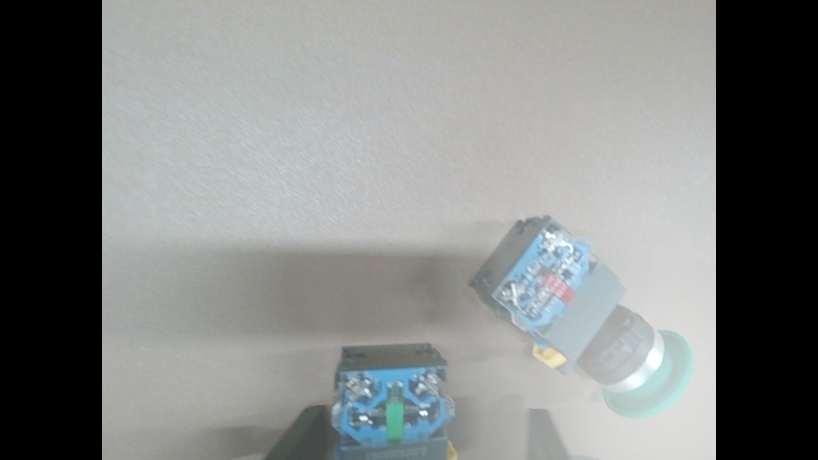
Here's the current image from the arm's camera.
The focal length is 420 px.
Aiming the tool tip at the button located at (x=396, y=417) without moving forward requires 0.2 inches to the left and 0.8 inches up.
